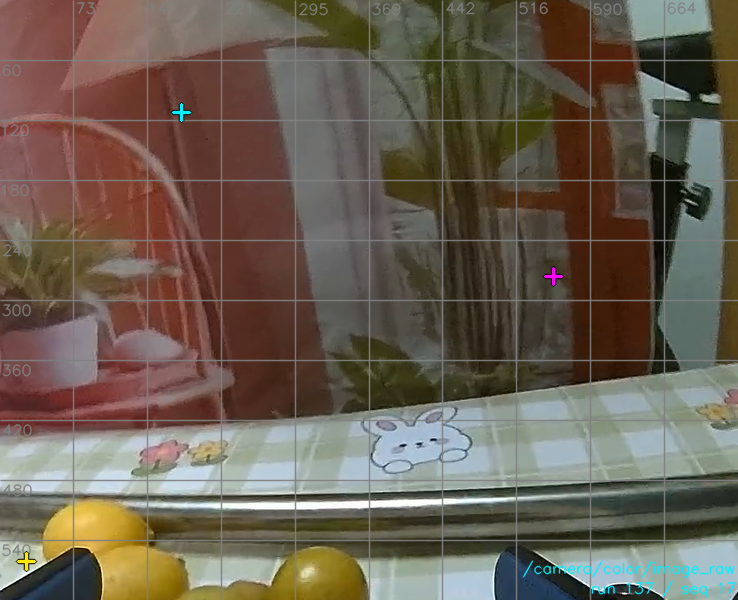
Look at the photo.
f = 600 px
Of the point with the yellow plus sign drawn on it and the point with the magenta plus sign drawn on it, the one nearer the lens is the point with the yellow plus sign drawn on it.
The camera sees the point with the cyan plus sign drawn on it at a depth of 64.7 cm.
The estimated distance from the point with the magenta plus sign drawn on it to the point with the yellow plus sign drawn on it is 61.9 cm.
